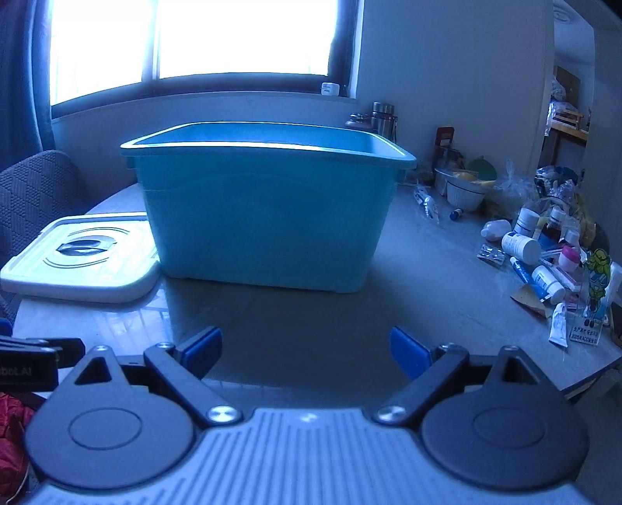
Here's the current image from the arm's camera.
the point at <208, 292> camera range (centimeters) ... 32.4
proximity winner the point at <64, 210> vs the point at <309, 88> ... point at <64, 210>
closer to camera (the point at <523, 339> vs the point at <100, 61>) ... point at <523, 339>
